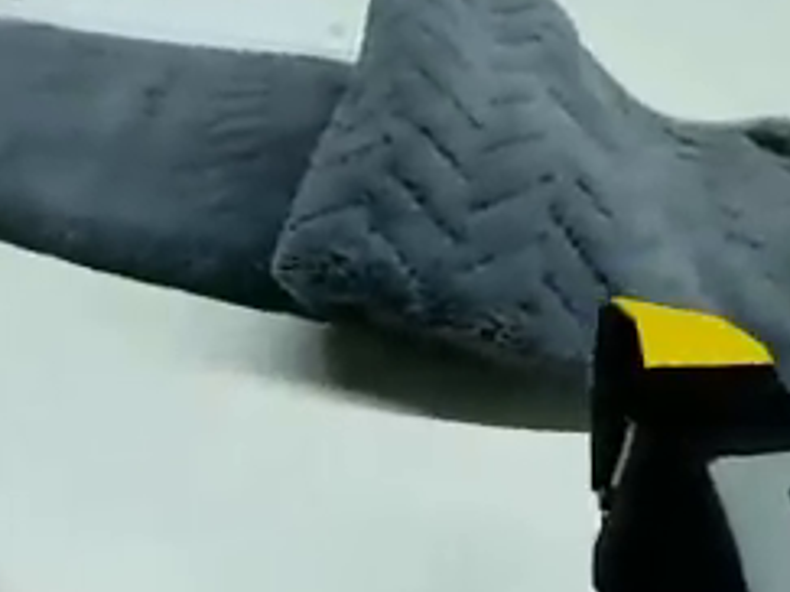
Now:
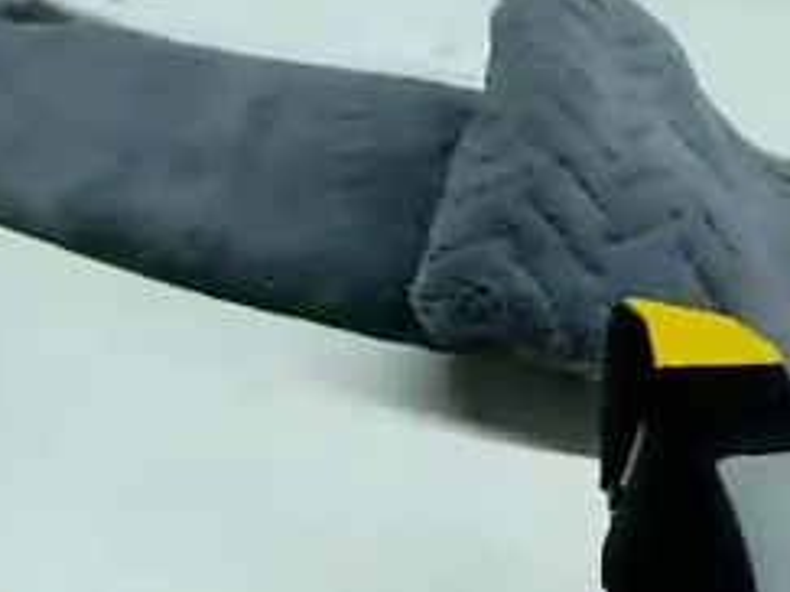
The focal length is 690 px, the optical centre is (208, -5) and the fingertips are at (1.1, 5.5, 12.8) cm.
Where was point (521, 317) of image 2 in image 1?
[379, 284]
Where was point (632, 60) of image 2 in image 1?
[508, 27]
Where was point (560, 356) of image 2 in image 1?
[418, 321]
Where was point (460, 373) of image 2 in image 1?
[334, 342]
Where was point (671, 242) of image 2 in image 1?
[541, 206]
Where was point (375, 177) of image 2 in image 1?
[259, 152]
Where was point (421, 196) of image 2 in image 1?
[293, 169]
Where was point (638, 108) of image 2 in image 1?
[512, 75]
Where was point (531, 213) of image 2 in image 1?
[390, 181]
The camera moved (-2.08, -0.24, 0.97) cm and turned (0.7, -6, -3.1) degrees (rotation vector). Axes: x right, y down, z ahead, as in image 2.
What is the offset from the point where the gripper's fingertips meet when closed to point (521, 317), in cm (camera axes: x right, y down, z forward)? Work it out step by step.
In image 1: (379, 284)
Lens distortion: too large to triangulate
Depth ~ 14.6 cm
Right of the camera ~ 7.8 cm
Down from the camera ~ 8.0 cm
Offset = (right, down, depth) - fingertips = (7.8, 8.0, 14.6) - (1.1, 5.5, 12.8) = (6.7, 2.5, 1.8) cm
Between the fingers? no
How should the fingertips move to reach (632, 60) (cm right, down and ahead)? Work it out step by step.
In image 1: (508, 27)
Lens distortion: too large to triangulate
Depth ~ 21.2 cm
Right of the camera ~ 15.1 cm
Down from the camera ~ 2.3 cm
Offset = (right, down, depth) - fingertips = (15.1, 2.3, 21.2) - (1.1, 5.5, 12.8) = (14.0, -3.2, 8.4) cm
Between the fingers? no
